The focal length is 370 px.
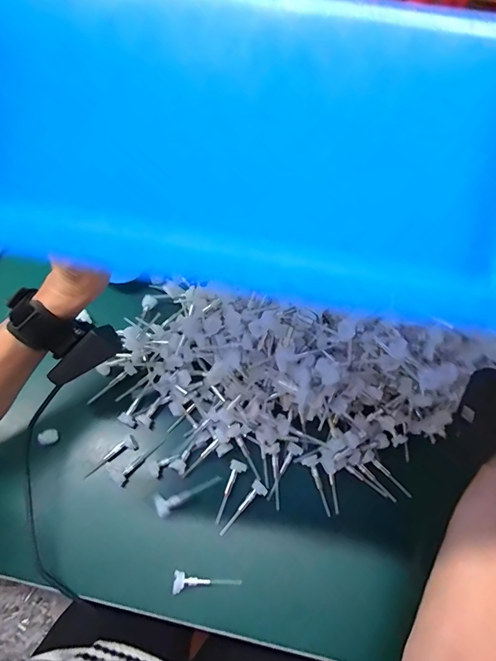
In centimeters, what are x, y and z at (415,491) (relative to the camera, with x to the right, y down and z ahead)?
(18.5, 17.8, 40.8)

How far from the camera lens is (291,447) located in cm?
42.0

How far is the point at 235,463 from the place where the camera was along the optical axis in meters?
0.408

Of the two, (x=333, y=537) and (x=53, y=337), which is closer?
(x=53, y=337)

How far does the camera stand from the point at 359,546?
1.273 ft

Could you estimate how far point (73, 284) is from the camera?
0.996ft

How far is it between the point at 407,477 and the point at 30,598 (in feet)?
2.667

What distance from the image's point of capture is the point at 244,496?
400 mm

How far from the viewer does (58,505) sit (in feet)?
1.283

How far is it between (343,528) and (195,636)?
1.160ft

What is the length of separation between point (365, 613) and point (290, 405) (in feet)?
0.683

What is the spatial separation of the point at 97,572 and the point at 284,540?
0.628 ft

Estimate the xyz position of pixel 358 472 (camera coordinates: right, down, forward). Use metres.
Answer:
(0.123, 0.158, 0.411)

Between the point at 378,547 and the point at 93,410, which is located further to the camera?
the point at 93,410

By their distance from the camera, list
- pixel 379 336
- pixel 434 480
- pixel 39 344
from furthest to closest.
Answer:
pixel 434 480 > pixel 379 336 > pixel 39 344

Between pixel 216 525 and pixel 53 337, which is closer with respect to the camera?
pixel 53 337

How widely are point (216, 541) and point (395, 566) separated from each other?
18.2 cm

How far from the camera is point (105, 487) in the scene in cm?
39.9

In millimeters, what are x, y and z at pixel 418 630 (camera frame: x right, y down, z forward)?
(134, 235, 289)

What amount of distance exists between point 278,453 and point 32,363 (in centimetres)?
26.8

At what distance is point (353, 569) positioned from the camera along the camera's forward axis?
377 millimetres

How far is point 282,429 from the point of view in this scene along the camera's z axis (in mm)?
418

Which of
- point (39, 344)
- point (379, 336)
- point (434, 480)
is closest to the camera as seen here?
point (39, 344)
